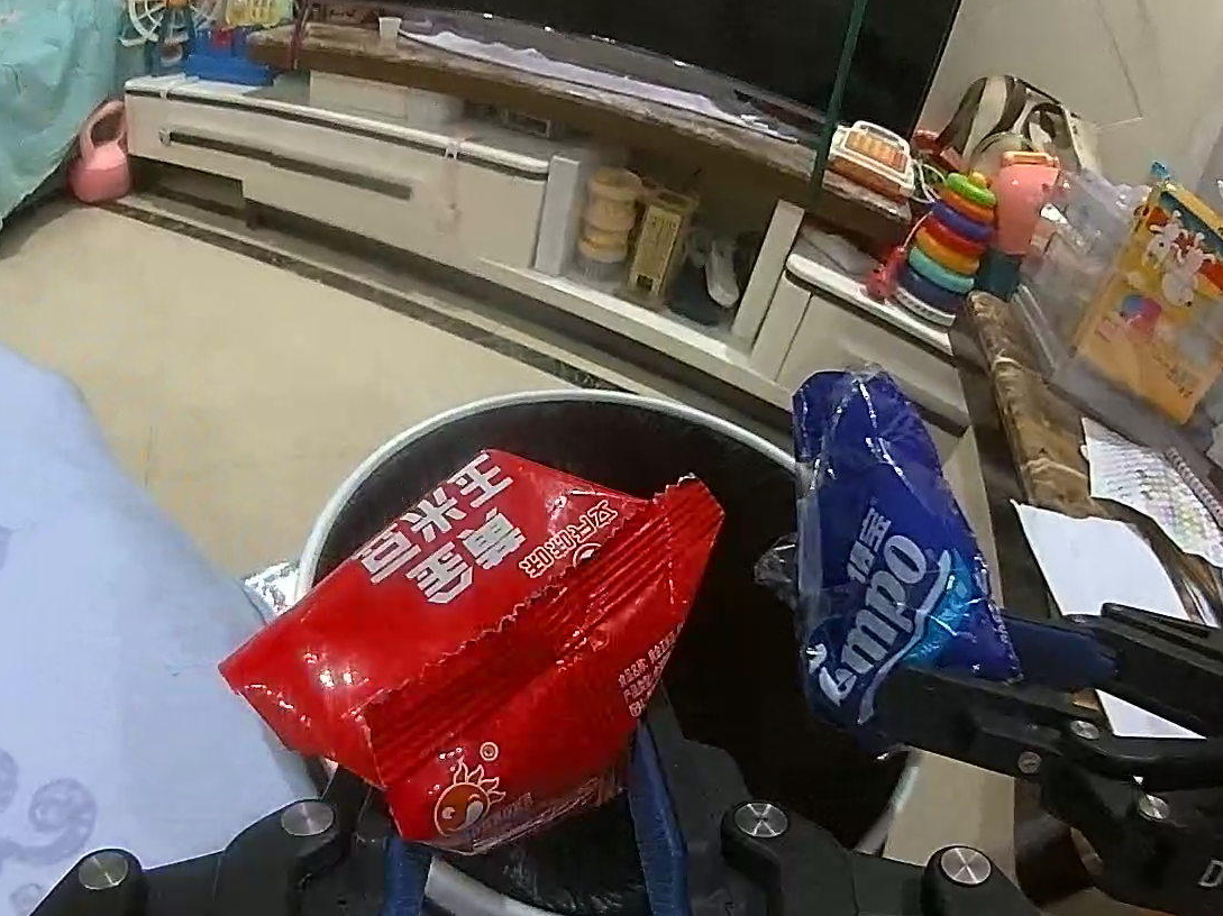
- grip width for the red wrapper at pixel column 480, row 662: 49 mm
